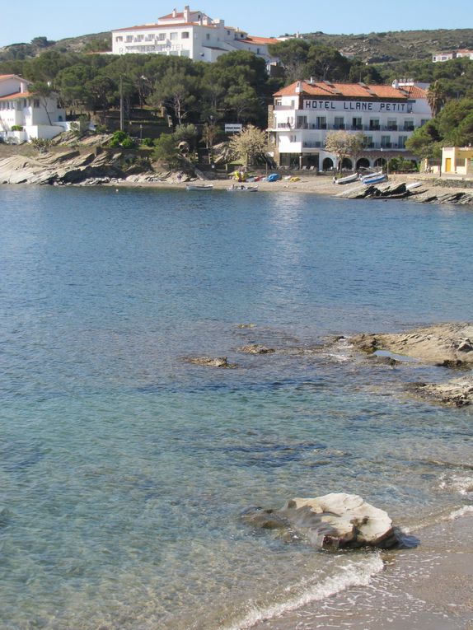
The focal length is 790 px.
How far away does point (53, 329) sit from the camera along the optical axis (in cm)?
2497

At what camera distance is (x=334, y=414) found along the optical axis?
1683 centimetres

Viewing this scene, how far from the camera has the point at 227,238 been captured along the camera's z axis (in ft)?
171

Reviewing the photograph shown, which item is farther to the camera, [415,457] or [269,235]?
[269,235]

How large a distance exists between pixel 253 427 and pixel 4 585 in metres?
6.82

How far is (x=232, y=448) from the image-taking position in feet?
49.3

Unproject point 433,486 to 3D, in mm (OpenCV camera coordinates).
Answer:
(3297, 2875, 13227)

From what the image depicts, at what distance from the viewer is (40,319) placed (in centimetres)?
2642

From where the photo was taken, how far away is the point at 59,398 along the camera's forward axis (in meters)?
18.0

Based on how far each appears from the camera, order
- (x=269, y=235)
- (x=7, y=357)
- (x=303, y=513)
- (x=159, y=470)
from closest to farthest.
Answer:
(x=303, y=513)
(x=159, y=470)
(x=7, y=357)
(x=269, y=235)

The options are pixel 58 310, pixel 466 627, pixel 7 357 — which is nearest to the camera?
pixel 466 627

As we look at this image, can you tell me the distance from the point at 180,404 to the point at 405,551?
7.59 m

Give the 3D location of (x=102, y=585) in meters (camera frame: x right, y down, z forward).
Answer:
(-1.77, 3.58, 10.41)

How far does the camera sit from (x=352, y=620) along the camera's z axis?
9.36 metres

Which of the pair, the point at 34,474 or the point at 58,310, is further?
the point at 58,310

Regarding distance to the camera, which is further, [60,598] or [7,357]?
[7,357]

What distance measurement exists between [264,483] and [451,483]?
125 inches

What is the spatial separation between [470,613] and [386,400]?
8.66 m

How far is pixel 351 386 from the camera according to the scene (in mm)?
18797

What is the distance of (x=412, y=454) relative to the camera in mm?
14688

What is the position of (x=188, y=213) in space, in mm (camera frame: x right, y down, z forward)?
(-4295, -9030, 70250)

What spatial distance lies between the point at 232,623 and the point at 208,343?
13.9 m

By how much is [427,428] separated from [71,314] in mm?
15006
